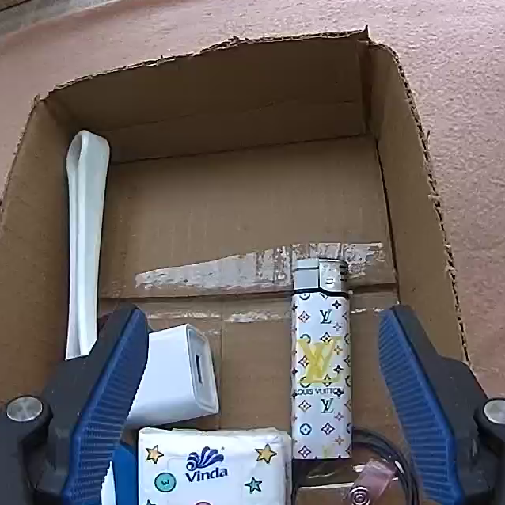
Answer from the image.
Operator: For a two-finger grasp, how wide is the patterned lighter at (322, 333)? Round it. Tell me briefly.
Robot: Best guess: 1 inch.
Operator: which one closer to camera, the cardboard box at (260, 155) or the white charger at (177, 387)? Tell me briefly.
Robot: The white charger.
